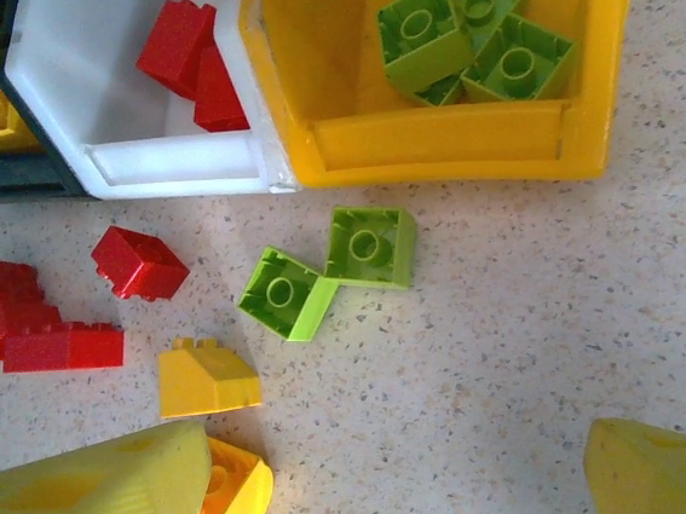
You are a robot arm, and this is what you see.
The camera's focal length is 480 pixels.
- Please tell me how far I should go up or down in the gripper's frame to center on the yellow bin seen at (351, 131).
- Up: 4.0 centimeters.
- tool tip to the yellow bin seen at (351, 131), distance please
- Roughly 12.2 centimeters.
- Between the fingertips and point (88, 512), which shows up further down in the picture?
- Point (88, 512).
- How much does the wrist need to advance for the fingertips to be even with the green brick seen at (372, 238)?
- Roughly 11.6 centimeters.
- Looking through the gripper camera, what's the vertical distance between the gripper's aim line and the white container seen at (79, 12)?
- Up: 8.3 centimeters.
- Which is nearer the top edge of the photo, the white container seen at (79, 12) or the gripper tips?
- The white container seen at (79, 12).
